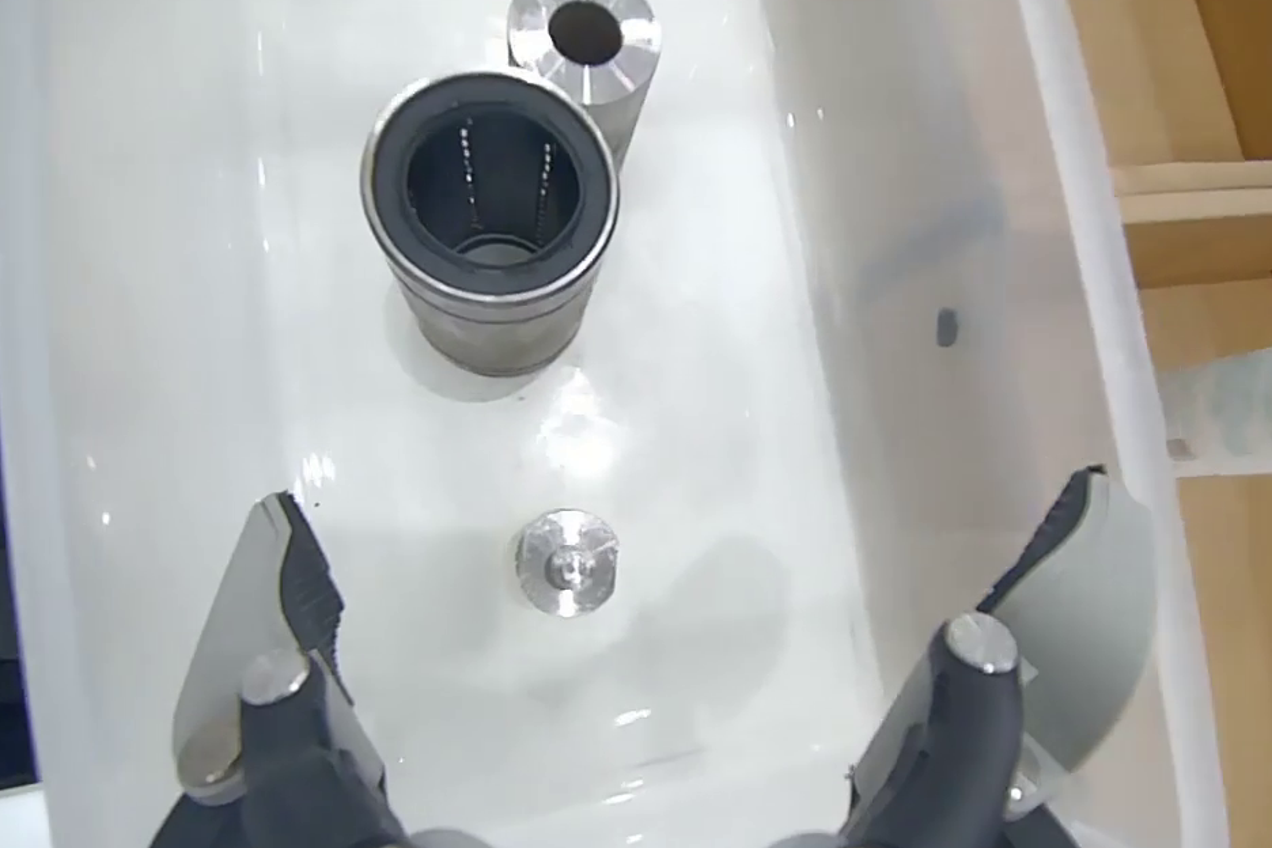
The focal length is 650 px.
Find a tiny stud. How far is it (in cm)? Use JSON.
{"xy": [567, 559], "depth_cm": 19.3}
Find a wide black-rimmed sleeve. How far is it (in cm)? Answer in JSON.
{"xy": [491, 220], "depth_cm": 18.0}
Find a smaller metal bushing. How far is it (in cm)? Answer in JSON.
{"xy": [583, 56], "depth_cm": 15.9}
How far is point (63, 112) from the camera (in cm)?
10.3
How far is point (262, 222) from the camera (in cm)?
18.4
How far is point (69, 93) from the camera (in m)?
0.105
